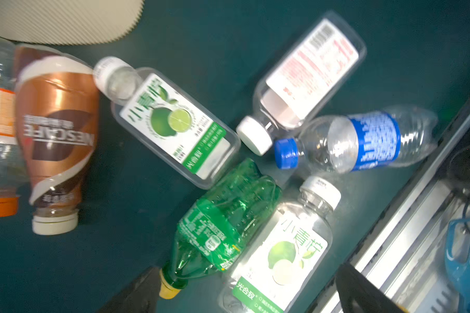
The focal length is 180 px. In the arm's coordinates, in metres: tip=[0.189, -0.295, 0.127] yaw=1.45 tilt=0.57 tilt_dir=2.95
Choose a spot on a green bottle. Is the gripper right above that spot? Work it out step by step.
Green bottle: at (219, 225)
Spot straight below the gripper: (241, 234)
Error right in the picture ≈ -0.022 m
Error up in the picture ≈ 0.008 m
Picture right, in the arm's axes = (cos(yaw), sin(yaw)) = (cos(1.45), sin(1.45)) = (0.121, 0.993)
Picture up, in the arm's axes = (-sin(yaw), cos(yaw)) = (-0.993, 0.121)
Move = error right × picture right + error up × picture up = -0.022 × (0.121, 0.993) + 0.008 × (-0.993, 0.121) = (-0.011, -0.021) m
New position = tip + move = (0.189, -0.295) + (-0.011, -0.021) = (0.178, -0.316) m
Length of the move = √((-0.011)² + (-0.021)²) = 0.024 m
Lined up (within 0.02 m)? 0.024 ≥ 0.02, so no
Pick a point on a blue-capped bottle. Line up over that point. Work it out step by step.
Blue-capped bottle: at (341, 144)
Spot straight below the gripper: (241, 234)
Error right in the picture ≈ 0.095 m
Error up in the picture ≈ 0.080 m
Picture right, in the arm's axes = (cos(yaw), sin(yaw)) = (cos(1.45), sin(1.45)) = (0.121, 0.993)
Picture up, in the arm's axes = (-sin(yaw), cos(yaw)) = (-0.993, 0.121)
Move = error right × picture right + error up × picture up = 0.095 × (0.121, 0.993) + 0.080 × (-0.993, 0.121) = (-0.068, 0.104) m
New position = tip + move = (0.189, -0.295) + (-0.068, 0.104) = (0.121, -0.191) m
Length of the move = √((-0.068)² + 0.104²) = 0.124 m
Lined up before the move (within 0.02 m)? 0.124 ≥ 0.02, so no
